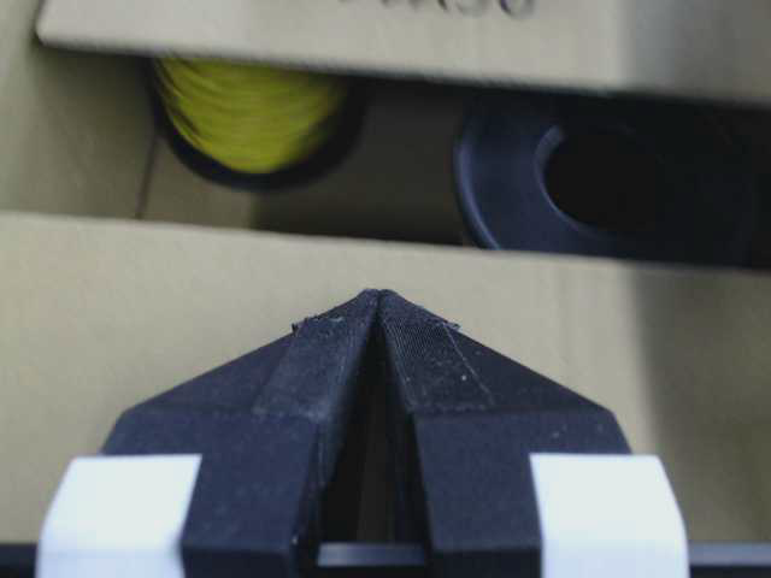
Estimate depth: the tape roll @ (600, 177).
It's 19.8 cm away.
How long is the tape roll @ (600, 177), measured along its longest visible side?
I make the tape roll @ (600, 177) about 7.3 cm.
